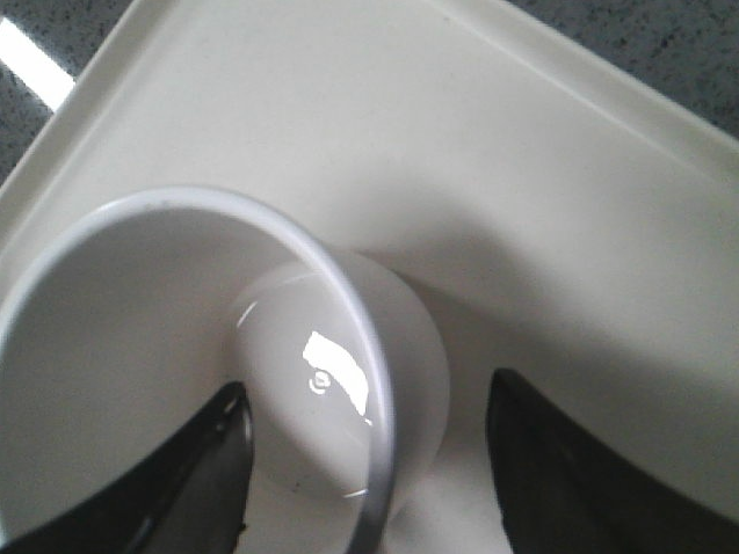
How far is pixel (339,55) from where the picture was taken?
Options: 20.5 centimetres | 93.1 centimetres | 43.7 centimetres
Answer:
20.5 centimetres
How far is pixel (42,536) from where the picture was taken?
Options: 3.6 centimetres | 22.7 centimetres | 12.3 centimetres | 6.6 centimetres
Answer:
6.6 centimetres
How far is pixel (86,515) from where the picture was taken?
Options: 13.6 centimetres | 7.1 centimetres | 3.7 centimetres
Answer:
7.1 centimetres
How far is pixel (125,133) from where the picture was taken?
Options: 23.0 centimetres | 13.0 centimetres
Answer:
23.0 centimetres
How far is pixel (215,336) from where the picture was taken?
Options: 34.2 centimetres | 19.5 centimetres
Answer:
19.5 centimetres
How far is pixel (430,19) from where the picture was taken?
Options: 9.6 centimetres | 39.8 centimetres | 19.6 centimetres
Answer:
19.6 centimetres
